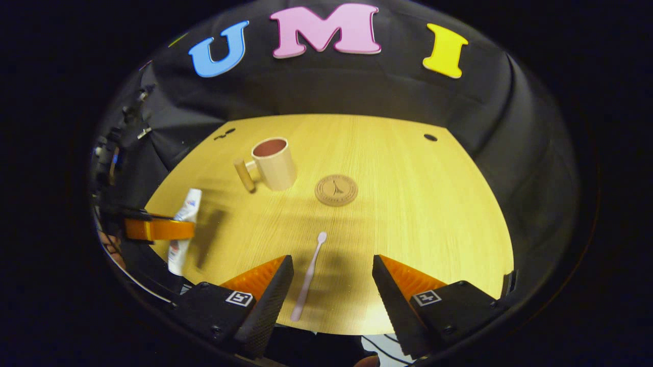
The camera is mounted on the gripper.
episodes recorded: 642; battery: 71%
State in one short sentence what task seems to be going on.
Grippers seem to be handling items on a table, with one holding a white tube and another near a toothbrush.

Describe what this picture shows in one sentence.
A fisheye view shows a gripper over a light wooden table with a mug, a round coaster, a toothbrush and a white tube, with colourful letters on a dark backdrop behind it.

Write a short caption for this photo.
Grippers work above a wooden table with a mug, coaster and toothbrush.

how far away is the light wooden desktop located at column 408, row 204 from the round coaster located at column 335, row 189
Answer in a sentence.
The light wooden desktop located at column 408, row 204 lies at a distance from the round coaster located at column 335, row 189 of about 15.4 cm.

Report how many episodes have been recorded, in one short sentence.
642 episodes have been recorded.

